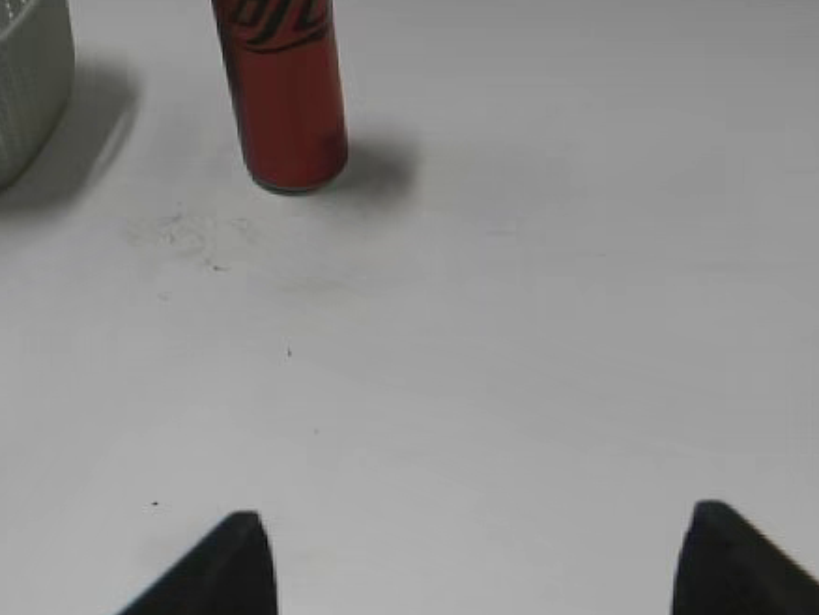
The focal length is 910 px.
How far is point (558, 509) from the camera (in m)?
0.36
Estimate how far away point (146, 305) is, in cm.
42.7
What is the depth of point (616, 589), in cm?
33.6
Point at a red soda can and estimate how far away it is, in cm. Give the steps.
Position in the image: (272, 19)
Opposite edges: (230, 87), (339, 75)
Span in pixels = sqrt((339 - 230)^2 + (87 - 75)^2) = 110 px
Actual span: about 5.2 cm
Distance = focal length * actual span / span in pixels = 910 * 5.2 / 110 = 43.0 cm
